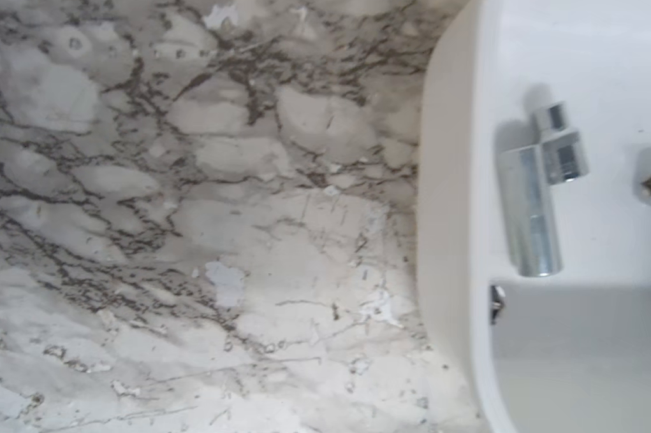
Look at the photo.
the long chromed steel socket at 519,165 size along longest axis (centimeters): 4.9
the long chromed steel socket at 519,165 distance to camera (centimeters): 17.2
